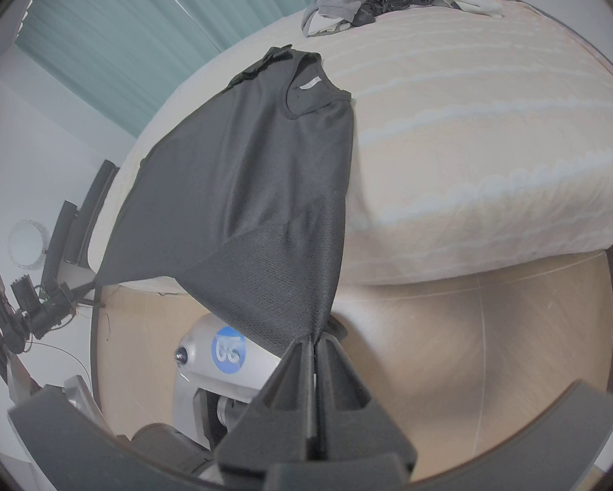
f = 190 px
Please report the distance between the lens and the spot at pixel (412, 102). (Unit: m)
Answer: Approximately 0.142 meters
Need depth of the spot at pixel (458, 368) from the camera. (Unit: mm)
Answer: Approximately 361 millimeters
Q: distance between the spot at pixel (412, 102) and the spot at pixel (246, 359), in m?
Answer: Approximately 0.441 meters
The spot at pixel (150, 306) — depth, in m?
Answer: Approximately 0.971 meters
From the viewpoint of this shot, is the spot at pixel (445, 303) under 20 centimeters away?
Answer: No
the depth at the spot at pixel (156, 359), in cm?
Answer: Approximately 80.7 centimeters
